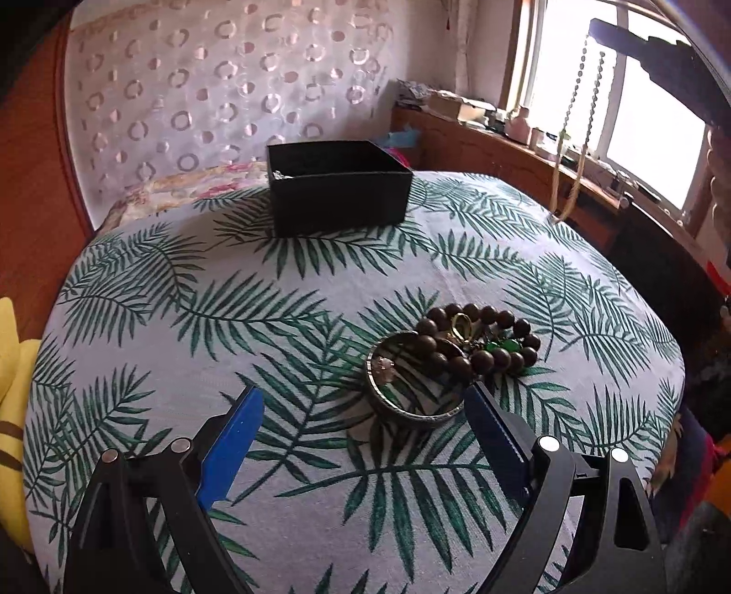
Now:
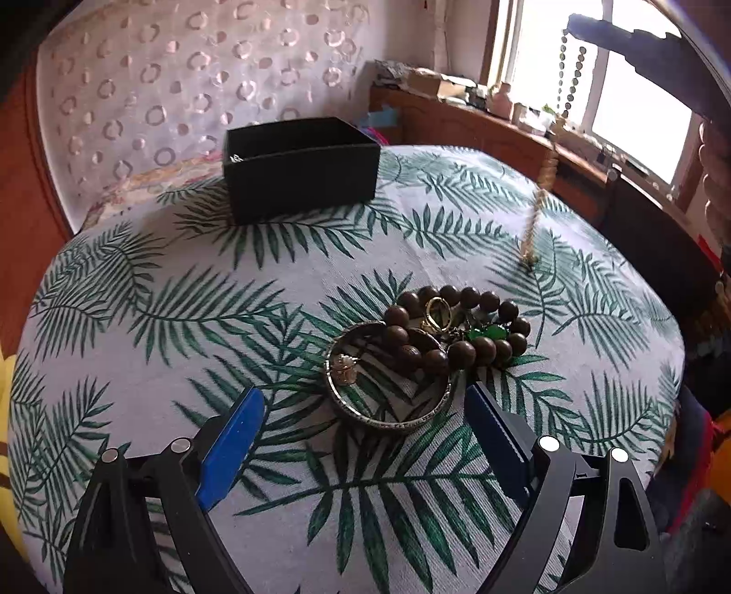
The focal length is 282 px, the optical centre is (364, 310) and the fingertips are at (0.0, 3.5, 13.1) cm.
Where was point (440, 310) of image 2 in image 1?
[463, 324]
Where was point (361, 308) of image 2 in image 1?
[394, 319]
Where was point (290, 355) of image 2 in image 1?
[332, 356]
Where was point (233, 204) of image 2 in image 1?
[275, 218]
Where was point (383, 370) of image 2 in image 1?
[414, 373]
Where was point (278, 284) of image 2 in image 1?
[319, 294]
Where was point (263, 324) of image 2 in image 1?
[307, 328]
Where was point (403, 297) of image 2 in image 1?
[432, 312]
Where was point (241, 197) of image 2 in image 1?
[284, 212]
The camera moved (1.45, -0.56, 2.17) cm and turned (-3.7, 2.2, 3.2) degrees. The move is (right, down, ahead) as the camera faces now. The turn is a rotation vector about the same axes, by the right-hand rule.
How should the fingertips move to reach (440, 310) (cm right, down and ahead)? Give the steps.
Match in image 1: (463, 324)
Lens distortion: too large to triangulate
Depth by eye ≈ 15.9 cm
Right of the camera ≈ 4.4 cm
Down from the camera ≈ -0.1 cm
From the fingertips = (right, down, depth) − fingertips = (4.4, -0.1, 15.9) − (0.0, 3.5, 13.1) = (4.4, -3.6, 2.8) cm
Would the fingertips close on that exact spot? no
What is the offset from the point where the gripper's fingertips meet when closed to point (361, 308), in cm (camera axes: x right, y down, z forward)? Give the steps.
Match in image 1: (394, 319)
Lens distortion: small
Corrected for the turn = (394, 319) rotated by (3.7, -2.2, -3.2) degrees = (383, 299)
Parallax in x = 383 − 361 = 22 px
Pixels from centre = 383 − 364 = 19 px
Depth = (focal length × move right − pixels from centre × move ahead) ÷ parallax = (282 × 1.45 − 19 × 2.17) ÷ 22 = (408.9 − 41.23) ÷ 22 = 367.67 ÷ 22 = 16.7 cm
Right of the camera = (x − centre x) × depth ÷ focal length = (361 − 364) × 16.7 ÷ 282 = -0.2 cm
Down from the camera = (y − centre y) × depth ÷ focal length = (308 − 310) × 16.7 ÷ 282 = -0.1 cm
From the fingertips = (right, down, depth) − fingertips = (-0.2, -0.1, 16.7) − (0.0, 3.5, 13.1) = (-0.2, -3.6, 3.6) cm
Would the fingertips close on that exact spot? no
